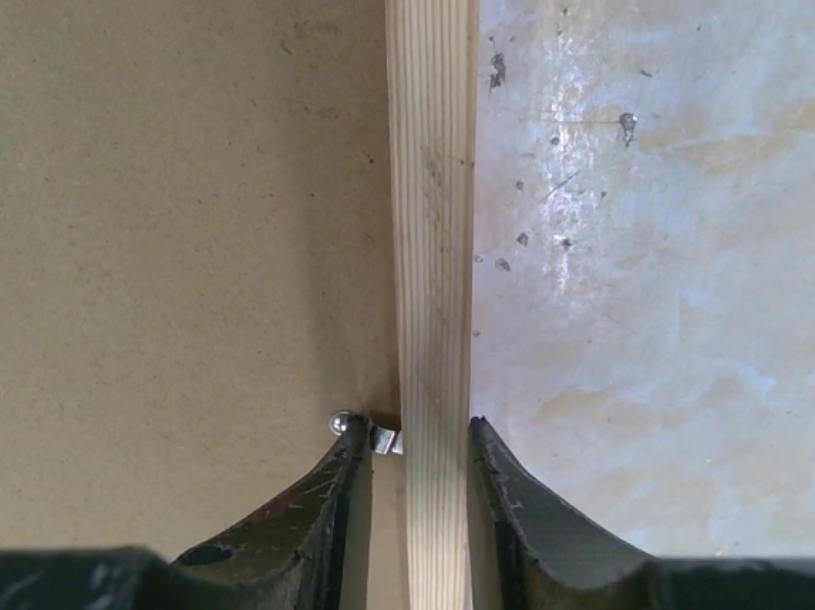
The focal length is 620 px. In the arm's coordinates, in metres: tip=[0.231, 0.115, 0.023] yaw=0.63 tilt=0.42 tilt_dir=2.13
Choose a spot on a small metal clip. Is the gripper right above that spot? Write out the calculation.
Small metal clip: pixel (386, 440)
Spot straight below the gripper: (421, 410)
Error right in the image ≈ -0.009 m
Error up in the image ≈ -0.009 m
Image right, in the arm's axes = (cos(yaw), sin(yaw)) = (cos(0.63), sin(0.63)) = (0.808, 0.589)
Image up, in the arm's axes = (-sin(yaw), cos(yaw)) = (-0.589, 0.808)
Move = error right × image right + error up × image up = -0.009 × (0.808, 0.589) + (-0.009) × (-0.589, 0.808) = (-0.002, -0.013) m
Target = tip + move = (0.231, 0.115) + (-0.002, -0.013) = (0.229, 0.102) m
Length of the move = √((-0.002)² + (-0.013)²) = 0.013 m
Lined up (within 0.02 m)? 0.013 < 0.02, so yes
